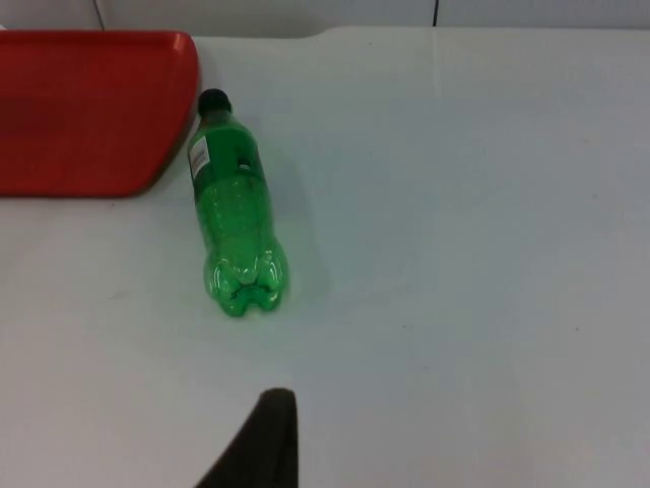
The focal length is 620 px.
Q: Looking at the bottle seen at (245,269), how wide is it (millimeters)?
A: Just about 57 millimetres.
Q: How distant is the bottle seen at (245,269) from the black cap seen at (213,99) (millimeters)?
A: Roughly 211 millimetres.
Q: camera to the bottle seen at (245,269) distance pls
Use millimeters.
A: Estimated at 447 millimetres.
